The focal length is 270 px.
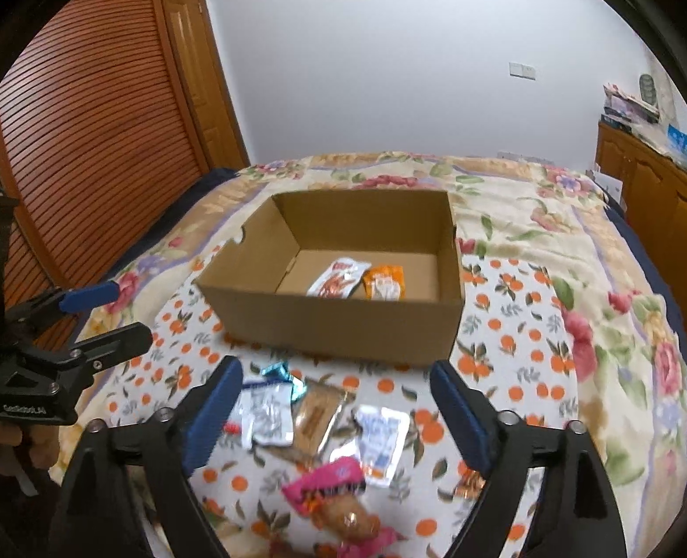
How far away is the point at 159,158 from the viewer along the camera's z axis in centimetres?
70.9

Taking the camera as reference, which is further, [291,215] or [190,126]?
[190,126]

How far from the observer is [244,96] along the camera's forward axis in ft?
5.195

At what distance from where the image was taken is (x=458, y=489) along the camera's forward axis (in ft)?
0.636

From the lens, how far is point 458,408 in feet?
0.275

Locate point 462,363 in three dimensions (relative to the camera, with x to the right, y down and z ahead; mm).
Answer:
(151, 105, 309)

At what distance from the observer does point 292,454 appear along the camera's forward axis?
0.827 feet

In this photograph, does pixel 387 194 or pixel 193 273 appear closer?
pixel 387 194

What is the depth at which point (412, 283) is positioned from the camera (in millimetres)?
424

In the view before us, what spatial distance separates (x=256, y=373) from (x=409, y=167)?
0.804 meters

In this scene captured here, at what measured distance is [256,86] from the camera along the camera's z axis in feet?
4.970

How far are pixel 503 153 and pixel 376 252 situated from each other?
60.84 inches

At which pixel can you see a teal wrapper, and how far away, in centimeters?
[280, 374], 31.4 centimeters

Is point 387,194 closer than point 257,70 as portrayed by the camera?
Yes

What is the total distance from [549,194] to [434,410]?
78.9 cm

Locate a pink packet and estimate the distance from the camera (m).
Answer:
[330,479], 0.201 m

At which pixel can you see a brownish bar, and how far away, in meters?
(317, 413), 0.270 meters

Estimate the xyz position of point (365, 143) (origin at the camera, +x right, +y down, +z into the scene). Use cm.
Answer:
(15.0, -91.3, 166.9)

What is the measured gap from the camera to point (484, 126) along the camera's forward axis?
133.3cm

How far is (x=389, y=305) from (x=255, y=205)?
2.179ft
